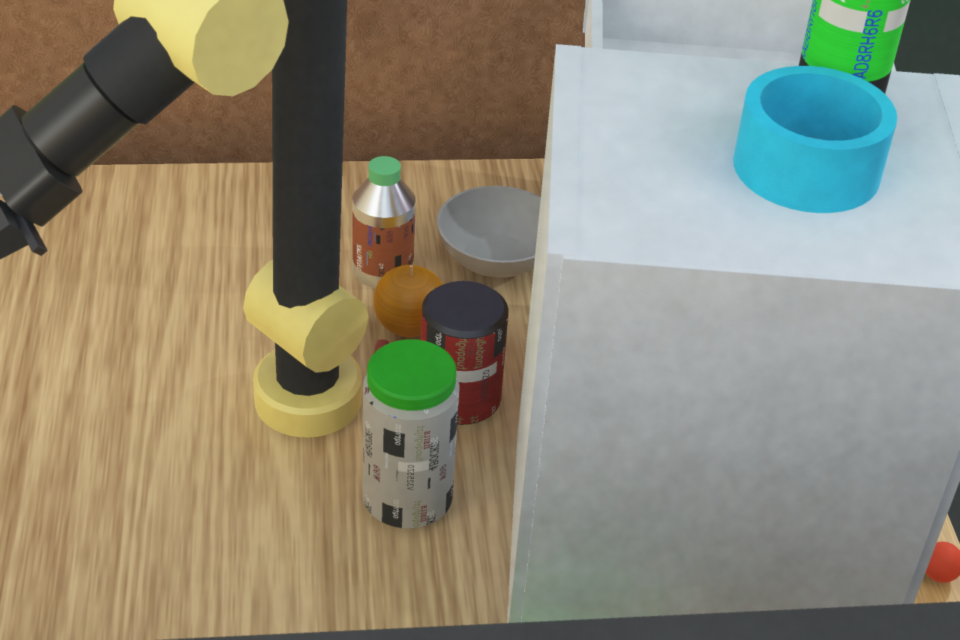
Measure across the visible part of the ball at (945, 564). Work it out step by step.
Real size ≈ 3.1 cm
Edge pixels: (939, 581), (953, 545)
Size in the image = √((953 − 939)² + (581 − 545)²) = 39 px
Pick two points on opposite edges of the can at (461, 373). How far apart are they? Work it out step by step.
Real size ≈ 12.6 cm
Edge pixels: (459, 424), (466, 281)
Size in the image = √((466 − 459)² + (424 − 281)²) = 143 px
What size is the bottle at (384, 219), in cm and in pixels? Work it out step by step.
Real size ≈ 11.6 cm
Edge pixels: (384, 156), (384, 274)
Size in the image = 274 − 156 = 118 px
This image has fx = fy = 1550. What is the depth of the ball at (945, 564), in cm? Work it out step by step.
Distance = focal length × real size / size in the image = 1550 × 3.1 / 39 = 123.2 cm
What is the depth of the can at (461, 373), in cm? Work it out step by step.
Distance = focal length × real size / size in the image = 1550 × 12.6 / 143 = 136.6 cm
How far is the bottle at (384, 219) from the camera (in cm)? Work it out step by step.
Distance = focal length × real size / size in the image = 1550 × 11.6 / 118 = 152.4 cm
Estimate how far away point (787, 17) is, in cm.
126.2
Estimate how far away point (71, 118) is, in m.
0.925
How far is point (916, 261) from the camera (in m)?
0.930
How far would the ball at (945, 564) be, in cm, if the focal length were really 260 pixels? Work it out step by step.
Distance = focal length × real size / size in the image = 260 × 3.1 / 39 = 20.7 cm
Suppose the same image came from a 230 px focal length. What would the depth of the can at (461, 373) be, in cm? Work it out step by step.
Distance = focal length × real size / size in the image = 230 × 12.6 / 143 = 20.3 cm
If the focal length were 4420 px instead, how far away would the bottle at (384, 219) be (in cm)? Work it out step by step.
Distance = focal length × real size / size in the image = 4420 × 11.6 / 118 = 434.5 cm
